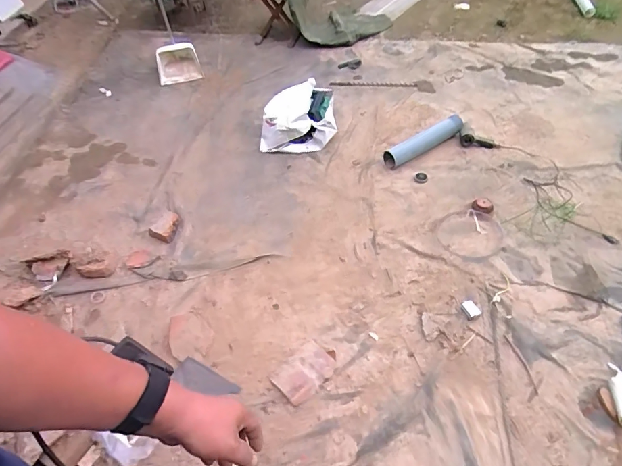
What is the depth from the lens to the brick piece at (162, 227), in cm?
163.1
